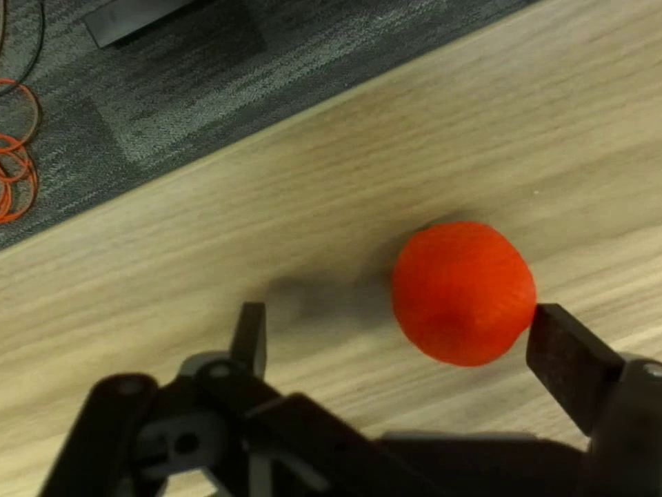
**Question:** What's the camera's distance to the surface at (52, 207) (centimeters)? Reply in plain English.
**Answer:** It's 123.8 cm away.

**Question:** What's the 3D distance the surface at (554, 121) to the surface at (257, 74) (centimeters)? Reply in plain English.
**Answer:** Best guess: 109.0 cm.

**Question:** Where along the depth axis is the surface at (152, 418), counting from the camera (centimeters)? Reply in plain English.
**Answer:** I'd estimate 10.1 cm.

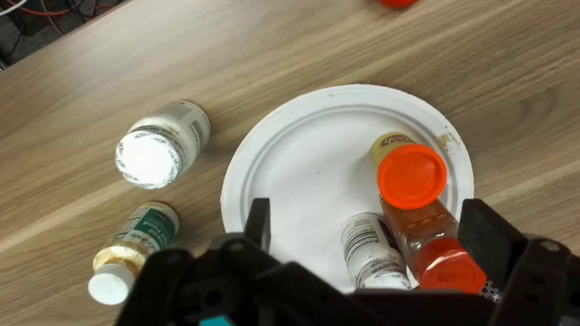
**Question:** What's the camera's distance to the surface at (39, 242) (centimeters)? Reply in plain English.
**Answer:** It's 34.3 cm away.

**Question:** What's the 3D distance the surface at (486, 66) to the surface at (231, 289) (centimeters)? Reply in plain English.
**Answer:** Best guess: 27.2 cm.

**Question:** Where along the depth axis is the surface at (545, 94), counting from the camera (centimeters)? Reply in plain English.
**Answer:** I'd estimate 29.1 cm.

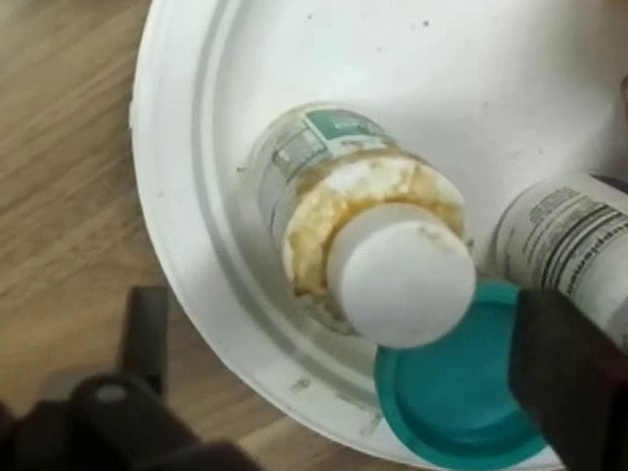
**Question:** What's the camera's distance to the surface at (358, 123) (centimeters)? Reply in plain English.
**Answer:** It's 22.1 cm away.

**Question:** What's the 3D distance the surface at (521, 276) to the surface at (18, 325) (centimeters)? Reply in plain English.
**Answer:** Best guess: 15.0 cm.

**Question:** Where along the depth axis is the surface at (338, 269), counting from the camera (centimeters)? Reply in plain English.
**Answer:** I'd estimate 16.9 cm.

